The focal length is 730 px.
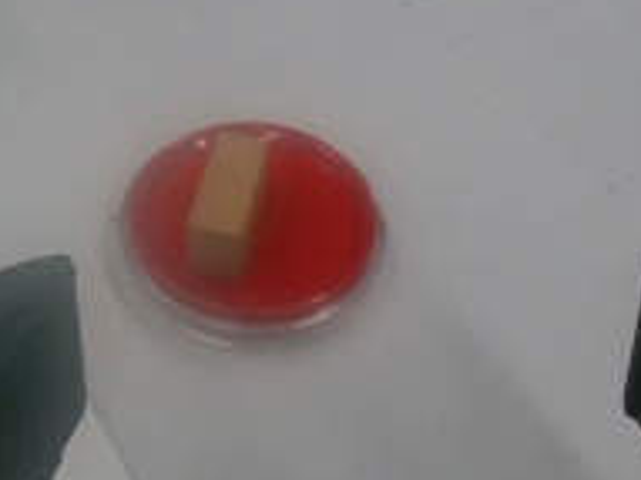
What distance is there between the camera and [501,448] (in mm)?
201

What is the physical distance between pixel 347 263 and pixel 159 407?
6.8 centimetres

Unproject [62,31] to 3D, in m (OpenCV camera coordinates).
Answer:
(-0.100, -0.081, 0.283)

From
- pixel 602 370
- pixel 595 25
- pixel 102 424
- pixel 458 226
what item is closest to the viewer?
pixel 102 424

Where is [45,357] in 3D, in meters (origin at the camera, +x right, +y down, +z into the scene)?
(-0.032, 0.014, 0.083)

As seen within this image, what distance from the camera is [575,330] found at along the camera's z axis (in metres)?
0.229

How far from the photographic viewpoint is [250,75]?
28.1 centimetres

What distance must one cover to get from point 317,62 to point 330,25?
0.024 m

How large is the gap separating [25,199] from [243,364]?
9.1 centimetres

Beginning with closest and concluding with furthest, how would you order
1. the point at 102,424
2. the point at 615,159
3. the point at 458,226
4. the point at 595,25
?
1. the point at 102,424
2. the point at 458,226
3. the point at 615,159
4. the point at 595,25

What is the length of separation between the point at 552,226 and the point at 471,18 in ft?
0.373

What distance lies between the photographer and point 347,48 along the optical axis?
11.73 inches

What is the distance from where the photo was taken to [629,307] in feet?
0.779

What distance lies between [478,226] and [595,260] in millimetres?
41

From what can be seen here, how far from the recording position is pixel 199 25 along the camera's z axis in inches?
11.62

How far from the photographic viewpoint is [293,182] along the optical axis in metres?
0.232

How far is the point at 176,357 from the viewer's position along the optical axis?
0.205 metres

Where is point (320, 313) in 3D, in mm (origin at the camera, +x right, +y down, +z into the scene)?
(0, 21, 206)

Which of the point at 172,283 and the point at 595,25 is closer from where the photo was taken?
the point at 172,283

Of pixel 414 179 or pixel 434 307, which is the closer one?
pixel 434 307

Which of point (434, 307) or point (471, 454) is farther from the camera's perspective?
point (434, 307)

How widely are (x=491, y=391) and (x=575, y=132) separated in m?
0.122

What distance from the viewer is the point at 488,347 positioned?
0.221 m
